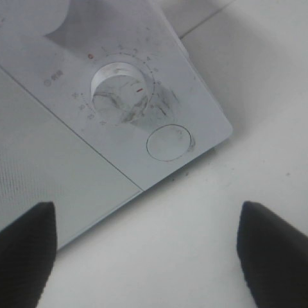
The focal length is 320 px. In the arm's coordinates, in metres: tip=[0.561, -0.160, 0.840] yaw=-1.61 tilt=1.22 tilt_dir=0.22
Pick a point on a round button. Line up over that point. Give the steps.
Round button: at (167, 141)
Where the gripper would land: (254, 306)
Gap right in the picture ≈ -0.025 m
Gap up in the picture ≈ 0.112 m
Picture right, in the arm's axes = (cos(yaw), sin(yaw)) = (cos(-1.61), sin(-1.61)) = (-0.039, -0.999)
Picture up, in the arm's axes = (-sin(yaw), cos(yaw)) = (0.999, -0.039)
Move = gap right · picture right + gap up · picture up = -0.025 · (-0.039, -0.999) + 0.112 · (0.999, -0.039) = (0.113, 0.021) m
New position = tip + move = (0.561, -0.160) + (0.113, 0.021) = (0.674, -0.139) m
Length of the move = √(0.113² + 0.021²) = 0.115 m
Lined up before moving (within 0.02 m)? 0.115 ≥ 0.02, so no
